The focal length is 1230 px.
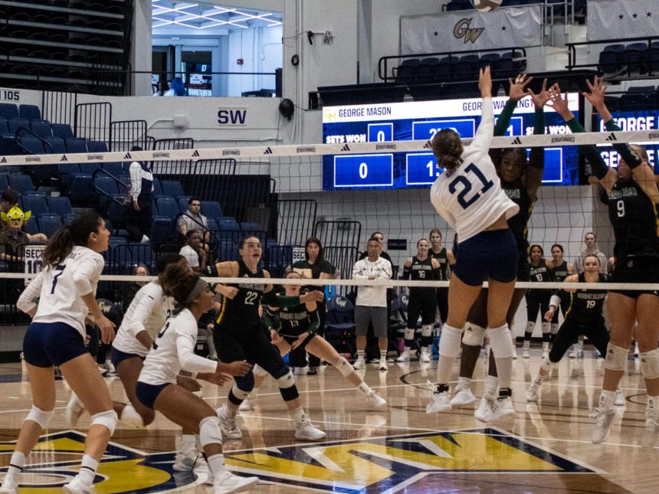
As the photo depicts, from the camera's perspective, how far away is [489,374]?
921 centimetres

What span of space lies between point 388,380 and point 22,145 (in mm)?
8928

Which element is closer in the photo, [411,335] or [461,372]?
[461,372]

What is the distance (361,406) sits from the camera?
38.7 feet

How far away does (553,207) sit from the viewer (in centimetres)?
2042

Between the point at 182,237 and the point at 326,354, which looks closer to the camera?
the point at 326,354

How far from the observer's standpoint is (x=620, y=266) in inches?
339

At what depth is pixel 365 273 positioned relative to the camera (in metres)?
16.6

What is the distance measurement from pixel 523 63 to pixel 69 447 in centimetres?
1584

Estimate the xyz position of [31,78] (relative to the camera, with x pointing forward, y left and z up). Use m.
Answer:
(23.93, 5.77, 3.26)

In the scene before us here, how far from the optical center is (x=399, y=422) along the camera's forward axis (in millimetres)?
10419

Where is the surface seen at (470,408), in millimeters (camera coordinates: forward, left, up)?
(11489, -1317, -1515)

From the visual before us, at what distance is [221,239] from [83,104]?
663 centimetres

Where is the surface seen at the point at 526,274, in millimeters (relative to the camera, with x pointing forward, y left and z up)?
(10334, -1667, -233)

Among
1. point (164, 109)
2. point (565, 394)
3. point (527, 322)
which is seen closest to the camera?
point (565, 394)

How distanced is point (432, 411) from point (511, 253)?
4.94ft

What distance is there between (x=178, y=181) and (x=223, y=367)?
1496cm

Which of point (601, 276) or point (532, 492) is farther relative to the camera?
point (601, 276)

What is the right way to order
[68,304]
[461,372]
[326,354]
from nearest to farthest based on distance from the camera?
[68,304] < [461,372] < [326,354]

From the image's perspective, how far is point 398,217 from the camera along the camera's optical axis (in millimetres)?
21575

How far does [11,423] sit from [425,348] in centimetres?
831

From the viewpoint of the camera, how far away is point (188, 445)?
7.96m

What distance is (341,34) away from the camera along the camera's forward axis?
24.2m
